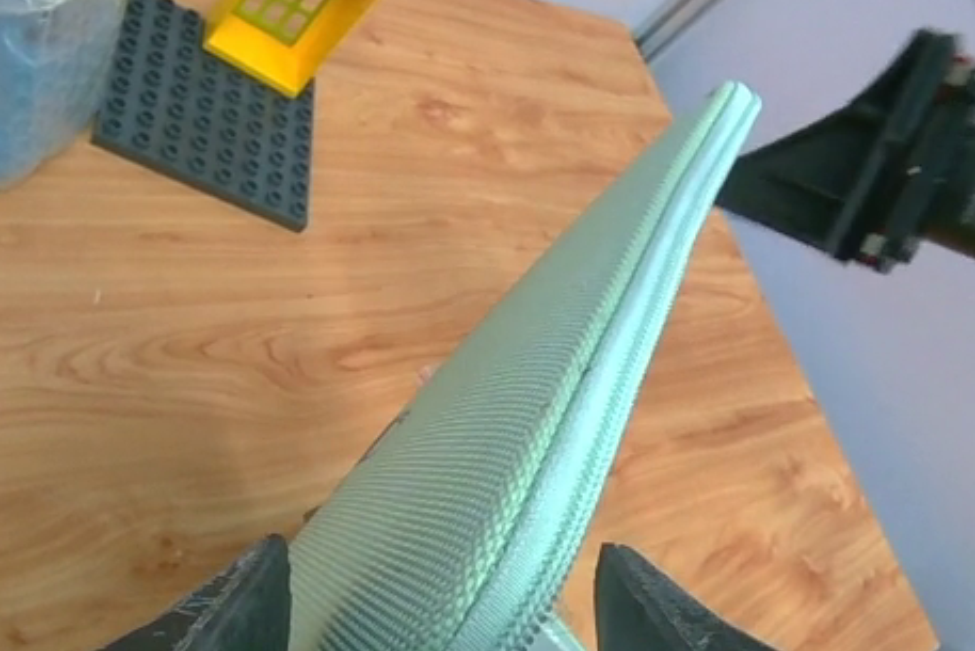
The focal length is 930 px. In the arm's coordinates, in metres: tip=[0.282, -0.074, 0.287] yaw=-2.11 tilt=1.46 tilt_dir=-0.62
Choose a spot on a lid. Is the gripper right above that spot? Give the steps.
Lid: pixel (553, 374)
Where the gripper would land: (441, 554)
Gap right in the image: about 0.000 m
Gap up in the image: about 0.018 m
Image right, in the arm's axes = (cos(yaw), sin(yaw)) = (cos(-2.11), sin(-2.11)) = (-0.513, -0.858)
Image up, in the arm's axes = (-sin(yaw), cos(yaw)) = (0.858, -0.513)
Move = gap right * image right + gap up * image up = 0.000 * (-0.513, -0.858) + 0.018 * (0.858, -0.513) = (0.015, -0.009) m
New position = tip + move = (0.282, -0.074) + (0.015, -0.009) = (0.297, -0.083) m
Distance to move = sqrt(0.015^2 + (-0.009)^2) = 0.017 m
Lined up (within 0.02 m)? 0.017 < 0.02, so yes
